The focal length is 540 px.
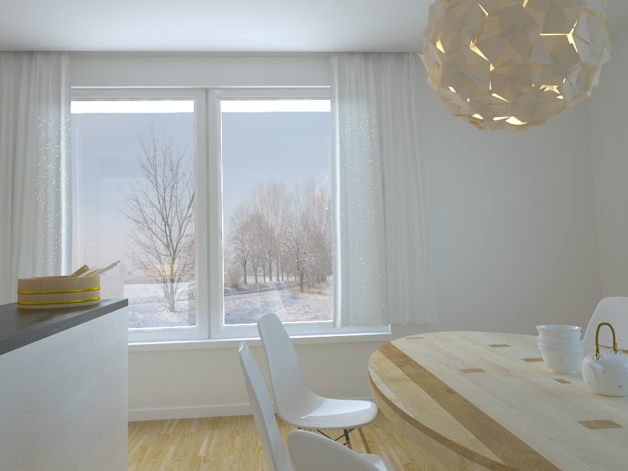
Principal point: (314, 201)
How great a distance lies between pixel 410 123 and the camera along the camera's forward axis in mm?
4223

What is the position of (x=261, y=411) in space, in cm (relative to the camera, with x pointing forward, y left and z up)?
(152, 15, -59)

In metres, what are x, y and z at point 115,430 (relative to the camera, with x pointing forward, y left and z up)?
(2.70, 0.99, -1.14)

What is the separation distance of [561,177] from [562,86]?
113 inches

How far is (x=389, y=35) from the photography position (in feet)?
12.8

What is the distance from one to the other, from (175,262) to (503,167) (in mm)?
2671

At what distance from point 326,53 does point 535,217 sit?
2.10m

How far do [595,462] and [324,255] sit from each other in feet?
10.3

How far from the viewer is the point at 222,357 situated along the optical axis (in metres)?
4.00

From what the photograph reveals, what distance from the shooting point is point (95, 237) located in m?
4.09

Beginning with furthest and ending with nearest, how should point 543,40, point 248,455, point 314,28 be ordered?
point 314,28 > point 248,455 > point 543,40

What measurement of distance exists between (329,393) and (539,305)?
177 cm

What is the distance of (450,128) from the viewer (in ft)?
14.1

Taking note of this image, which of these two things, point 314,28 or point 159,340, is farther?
point 159,340

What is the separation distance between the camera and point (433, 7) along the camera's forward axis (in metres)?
1.97

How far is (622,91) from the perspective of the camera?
3.99 meters

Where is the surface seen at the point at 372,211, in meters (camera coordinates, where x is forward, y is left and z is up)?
(4.08, -0.44, -0.08)

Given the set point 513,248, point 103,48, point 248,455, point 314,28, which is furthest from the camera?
point 513,248

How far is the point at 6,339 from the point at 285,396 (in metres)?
1.23

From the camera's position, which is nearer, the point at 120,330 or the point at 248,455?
the point at 120,330

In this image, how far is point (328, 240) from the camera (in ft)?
13.9

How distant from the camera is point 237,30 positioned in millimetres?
3738

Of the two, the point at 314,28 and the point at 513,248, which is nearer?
the point at 314,28
